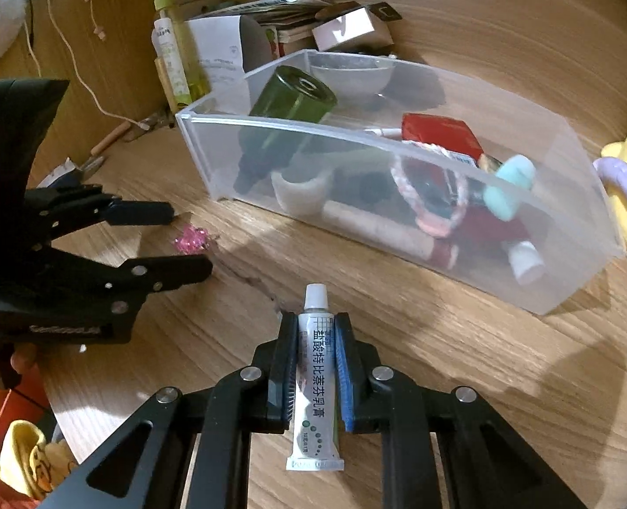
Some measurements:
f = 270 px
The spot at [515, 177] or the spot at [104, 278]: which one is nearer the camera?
The spot at [104, 278].
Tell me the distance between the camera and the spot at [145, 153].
About 11.0 in.
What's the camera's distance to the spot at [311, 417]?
About 3.6 in.
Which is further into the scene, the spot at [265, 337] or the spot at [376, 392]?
The spot at [265, 337].
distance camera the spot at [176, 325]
About 5.6 in.
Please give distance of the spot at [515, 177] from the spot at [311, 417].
About 6.5 in.
